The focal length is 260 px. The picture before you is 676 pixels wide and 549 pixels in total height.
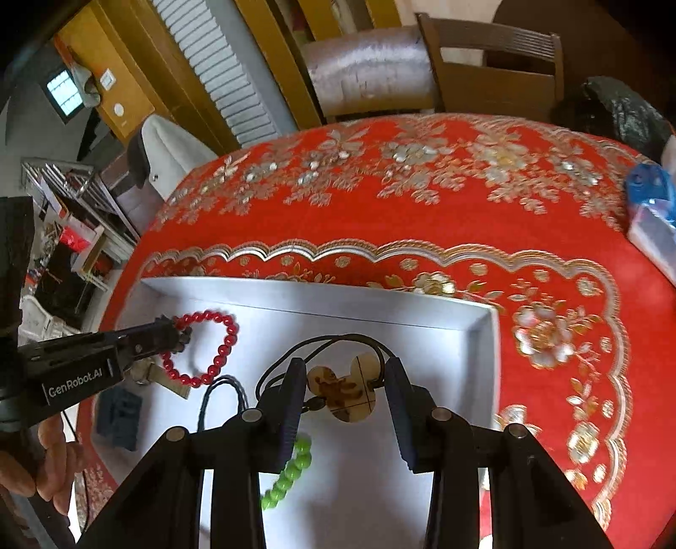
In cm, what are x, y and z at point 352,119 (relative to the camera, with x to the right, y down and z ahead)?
(3.6, -55.5, 66.4)

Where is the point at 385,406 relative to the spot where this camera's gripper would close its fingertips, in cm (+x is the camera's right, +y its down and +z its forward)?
(2.5, 2.6, 1.3)

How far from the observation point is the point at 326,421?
0.147 m

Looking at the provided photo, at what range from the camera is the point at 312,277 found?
0.204 m

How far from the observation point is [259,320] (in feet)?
0.644

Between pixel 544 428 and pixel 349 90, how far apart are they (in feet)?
2.738

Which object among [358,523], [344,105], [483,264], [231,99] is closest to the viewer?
[358,523]

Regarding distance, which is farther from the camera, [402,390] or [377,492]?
[377,492]

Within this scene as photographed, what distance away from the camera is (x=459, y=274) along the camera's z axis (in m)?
0.170

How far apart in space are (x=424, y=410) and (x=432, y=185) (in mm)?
210

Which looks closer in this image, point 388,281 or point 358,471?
point 358,471

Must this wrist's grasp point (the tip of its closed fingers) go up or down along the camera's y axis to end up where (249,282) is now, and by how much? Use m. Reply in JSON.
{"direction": "up", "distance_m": 0.049}

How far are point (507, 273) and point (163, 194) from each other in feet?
3.034

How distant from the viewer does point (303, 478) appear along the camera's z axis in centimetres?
13.2

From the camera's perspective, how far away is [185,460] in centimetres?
5.2

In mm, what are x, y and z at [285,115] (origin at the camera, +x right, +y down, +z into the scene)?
(-221, -740, 838)

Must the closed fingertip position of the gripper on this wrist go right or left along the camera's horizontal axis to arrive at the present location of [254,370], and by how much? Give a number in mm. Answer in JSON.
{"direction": "left", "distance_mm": 63}

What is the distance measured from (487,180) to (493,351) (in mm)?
182

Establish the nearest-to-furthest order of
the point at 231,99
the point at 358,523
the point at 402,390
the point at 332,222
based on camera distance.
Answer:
1. the point at 402,390
2. the point at 358,523
3. the point at 332,222
4. the point at 231,99

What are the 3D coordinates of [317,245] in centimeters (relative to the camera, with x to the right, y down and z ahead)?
(-2.0, -4.6, 21.9)

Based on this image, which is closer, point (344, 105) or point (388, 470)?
point (388, 470)

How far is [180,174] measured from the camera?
60.5cm

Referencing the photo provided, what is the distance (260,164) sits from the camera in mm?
336

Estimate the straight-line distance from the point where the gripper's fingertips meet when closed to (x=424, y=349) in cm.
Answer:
5.5

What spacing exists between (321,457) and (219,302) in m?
0.157

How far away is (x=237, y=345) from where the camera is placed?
0.191 meters

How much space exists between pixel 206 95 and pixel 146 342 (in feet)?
3.284
